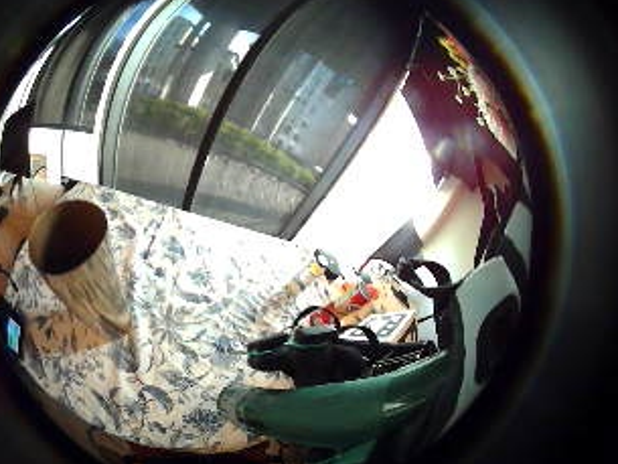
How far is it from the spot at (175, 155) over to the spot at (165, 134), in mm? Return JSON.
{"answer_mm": 118}
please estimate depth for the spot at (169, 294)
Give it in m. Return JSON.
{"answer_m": 0.262}
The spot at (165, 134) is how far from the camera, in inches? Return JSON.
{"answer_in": 17.5}
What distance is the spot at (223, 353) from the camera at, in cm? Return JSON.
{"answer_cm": 26.9}
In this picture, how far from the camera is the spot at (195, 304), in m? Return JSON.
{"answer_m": 0.300}
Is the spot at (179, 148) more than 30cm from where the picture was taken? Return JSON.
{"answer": true}
